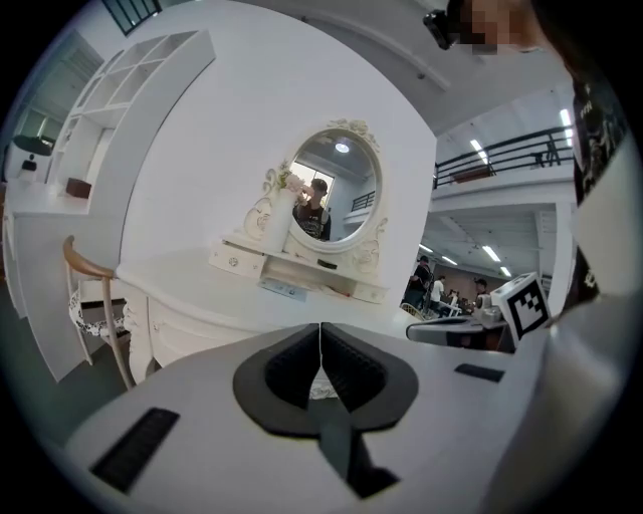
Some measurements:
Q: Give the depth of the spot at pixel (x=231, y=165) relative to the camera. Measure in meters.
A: 0.536 m
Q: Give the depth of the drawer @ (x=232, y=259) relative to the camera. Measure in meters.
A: 0.410 m
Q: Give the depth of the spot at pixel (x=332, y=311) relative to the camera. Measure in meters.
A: 0.414 m
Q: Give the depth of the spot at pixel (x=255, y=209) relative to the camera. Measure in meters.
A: 0.584 m
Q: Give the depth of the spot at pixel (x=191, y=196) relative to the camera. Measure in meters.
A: 0.512 m
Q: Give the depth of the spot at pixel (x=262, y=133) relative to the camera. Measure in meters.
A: 0.543 m
